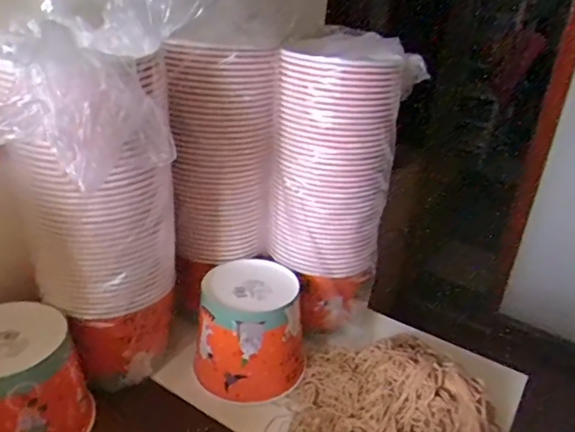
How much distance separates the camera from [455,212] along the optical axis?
742 millimetres

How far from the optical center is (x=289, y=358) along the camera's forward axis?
68.1cm

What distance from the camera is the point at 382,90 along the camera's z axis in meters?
0.64

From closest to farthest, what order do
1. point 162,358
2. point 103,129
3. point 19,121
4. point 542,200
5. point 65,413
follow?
1. point 19,121
2. point 103,129
3. point 65,413
4. point 542,200
5. point 162,358

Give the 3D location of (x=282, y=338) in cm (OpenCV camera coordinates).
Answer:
(-0.6, 16.2, 66.5)

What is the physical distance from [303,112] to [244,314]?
0.27 metres

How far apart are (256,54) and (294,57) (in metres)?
0.05

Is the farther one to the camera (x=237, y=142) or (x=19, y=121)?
(x=237, y=142)

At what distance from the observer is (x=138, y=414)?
2.161 feet

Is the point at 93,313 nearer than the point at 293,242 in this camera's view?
Yes

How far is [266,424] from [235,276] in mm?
198

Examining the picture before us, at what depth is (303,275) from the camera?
0.74m

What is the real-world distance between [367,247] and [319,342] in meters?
0.17

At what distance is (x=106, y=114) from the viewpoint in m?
0.45

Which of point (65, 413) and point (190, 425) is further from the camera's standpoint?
point (190, 425)

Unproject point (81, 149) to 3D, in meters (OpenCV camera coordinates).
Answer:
(-0.172, -0.055, 0.421)

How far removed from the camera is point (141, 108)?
49.1 cm

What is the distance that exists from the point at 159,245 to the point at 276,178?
184 millimetres

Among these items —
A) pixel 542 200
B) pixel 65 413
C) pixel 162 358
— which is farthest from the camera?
pixel 162 358

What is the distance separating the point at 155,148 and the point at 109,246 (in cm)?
13.1

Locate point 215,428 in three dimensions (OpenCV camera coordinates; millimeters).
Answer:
(-92, 270, 641)

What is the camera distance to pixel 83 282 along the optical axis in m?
0.57
